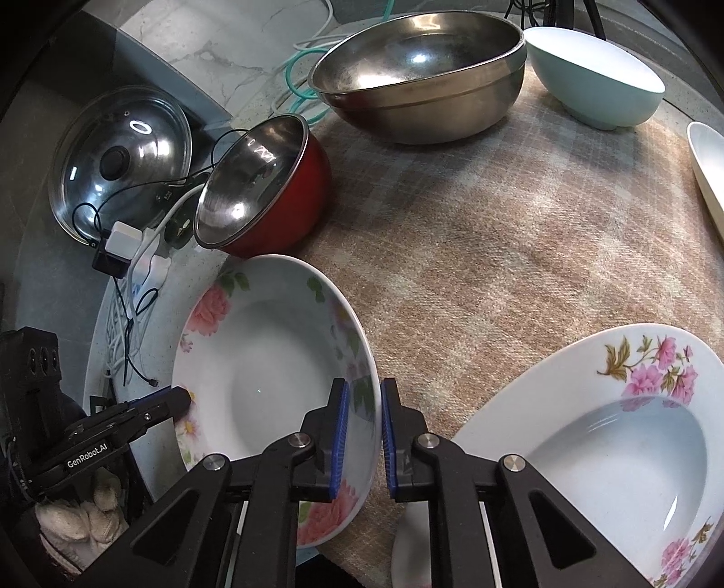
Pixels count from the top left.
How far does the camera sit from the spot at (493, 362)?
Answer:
about 5 in
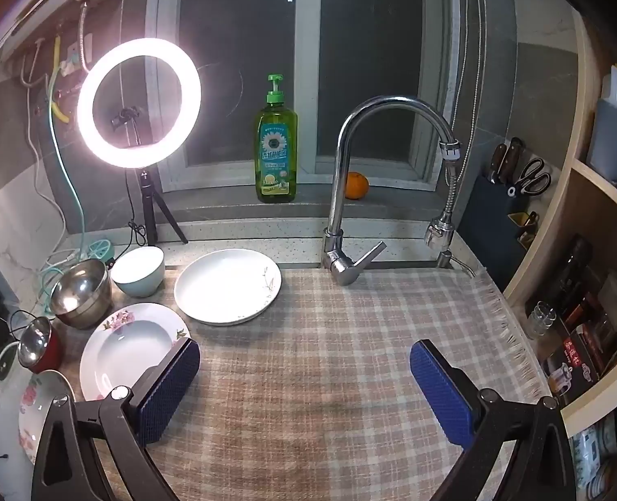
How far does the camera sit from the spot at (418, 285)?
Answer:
about 17 in
